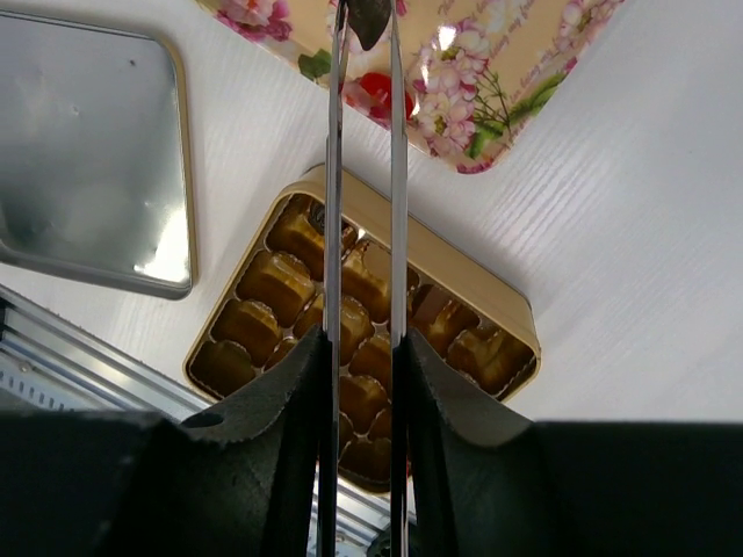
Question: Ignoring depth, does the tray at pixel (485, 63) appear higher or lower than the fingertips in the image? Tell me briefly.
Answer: The tray at pixel (485, 63) is higher in the image.

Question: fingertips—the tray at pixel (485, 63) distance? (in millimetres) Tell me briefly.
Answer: roughly 175 millimetres

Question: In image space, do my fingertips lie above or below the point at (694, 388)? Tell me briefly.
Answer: The fingertips appear above the point at (694, 388) in the photo.

